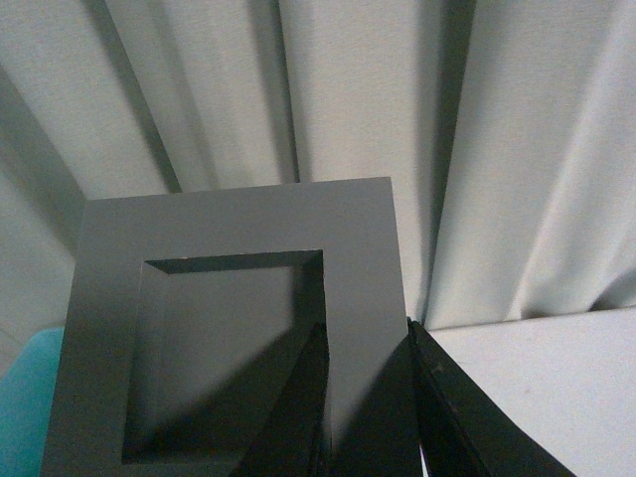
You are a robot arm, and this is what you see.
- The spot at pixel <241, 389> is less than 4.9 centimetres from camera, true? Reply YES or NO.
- NO
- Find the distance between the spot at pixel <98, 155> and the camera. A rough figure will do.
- 27 centimetres
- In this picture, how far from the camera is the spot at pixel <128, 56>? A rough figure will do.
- 23 centimetres
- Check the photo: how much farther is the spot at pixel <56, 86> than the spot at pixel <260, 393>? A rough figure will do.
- 14 centimetres
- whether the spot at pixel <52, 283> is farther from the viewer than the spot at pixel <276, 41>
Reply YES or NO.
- YES
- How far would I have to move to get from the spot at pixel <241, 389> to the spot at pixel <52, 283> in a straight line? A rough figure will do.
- 35 centimetres
